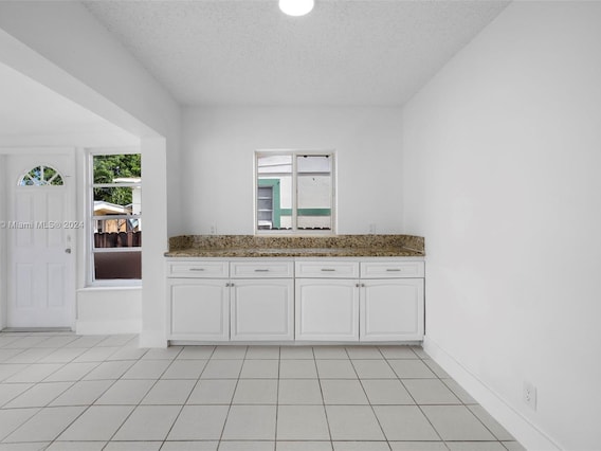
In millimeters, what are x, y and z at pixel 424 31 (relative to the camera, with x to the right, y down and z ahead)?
(810, -1273, 2080)

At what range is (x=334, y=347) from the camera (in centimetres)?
294

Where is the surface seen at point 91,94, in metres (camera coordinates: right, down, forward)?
(-1.28, -0.80, 1.85)

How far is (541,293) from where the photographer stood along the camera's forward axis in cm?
162

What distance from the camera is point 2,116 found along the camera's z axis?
3.00 meters

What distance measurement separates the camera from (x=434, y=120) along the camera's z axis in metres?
2.72

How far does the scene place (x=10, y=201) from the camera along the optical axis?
3349mm

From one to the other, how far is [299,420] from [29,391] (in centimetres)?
194

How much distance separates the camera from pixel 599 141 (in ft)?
4.36

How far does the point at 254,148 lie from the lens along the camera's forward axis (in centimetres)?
338

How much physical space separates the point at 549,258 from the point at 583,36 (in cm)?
99

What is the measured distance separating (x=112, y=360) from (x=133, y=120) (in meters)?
2.03

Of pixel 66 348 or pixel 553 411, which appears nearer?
pixel 553 411

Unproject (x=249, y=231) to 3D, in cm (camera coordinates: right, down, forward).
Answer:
(-57, 6, 339)

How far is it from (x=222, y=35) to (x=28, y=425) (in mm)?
2693

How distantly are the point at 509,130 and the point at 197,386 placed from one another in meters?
2.60

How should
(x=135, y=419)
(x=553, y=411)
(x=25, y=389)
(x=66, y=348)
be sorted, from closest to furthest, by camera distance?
1. (x=553, y=411)
2. (x=135, y=419)
3. (x=25, y=389)
4. (x=66, y=348)

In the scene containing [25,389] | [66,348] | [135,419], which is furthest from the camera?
[66,348]

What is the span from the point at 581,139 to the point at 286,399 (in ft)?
6.93

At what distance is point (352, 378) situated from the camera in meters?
2.36

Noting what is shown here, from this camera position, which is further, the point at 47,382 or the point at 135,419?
the point at 47,382

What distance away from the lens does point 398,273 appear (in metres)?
2.91

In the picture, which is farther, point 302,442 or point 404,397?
point 404,397
